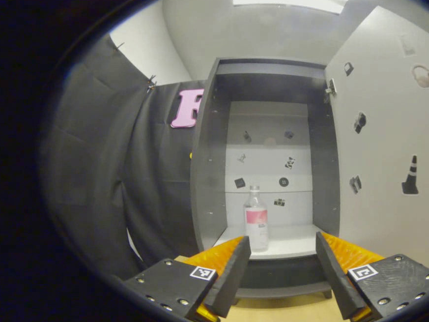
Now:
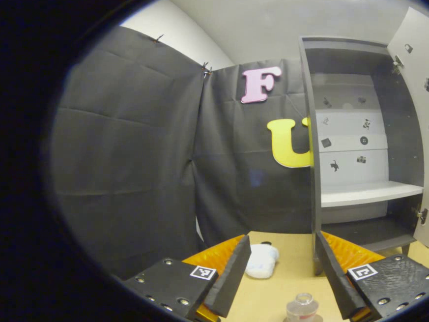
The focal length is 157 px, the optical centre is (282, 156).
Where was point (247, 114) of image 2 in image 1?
[174, 139]
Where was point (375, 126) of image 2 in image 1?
[301, 165]
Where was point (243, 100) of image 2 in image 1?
[173, 124]
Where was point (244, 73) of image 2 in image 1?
[181, 92]
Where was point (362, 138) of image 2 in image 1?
[282, 180]
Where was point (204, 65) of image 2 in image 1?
[151, 78]
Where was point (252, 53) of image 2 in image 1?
[209, 68]
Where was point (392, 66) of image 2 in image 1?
[325, 94]
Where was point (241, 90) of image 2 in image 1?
[173, 112]
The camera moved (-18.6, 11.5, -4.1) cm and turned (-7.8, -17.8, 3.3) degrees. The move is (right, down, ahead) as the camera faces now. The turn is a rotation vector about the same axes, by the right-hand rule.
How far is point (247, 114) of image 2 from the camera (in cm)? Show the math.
Match in image 1: (174, 139)
Lens distortion: too large to triangulate
Depth by eye ≈ 104.4 cm
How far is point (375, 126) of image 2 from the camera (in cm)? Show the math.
Match in image 1: (301, 165)
Lens distortion: too large to triangulate
Depth by eye ≈ 69.5 cm
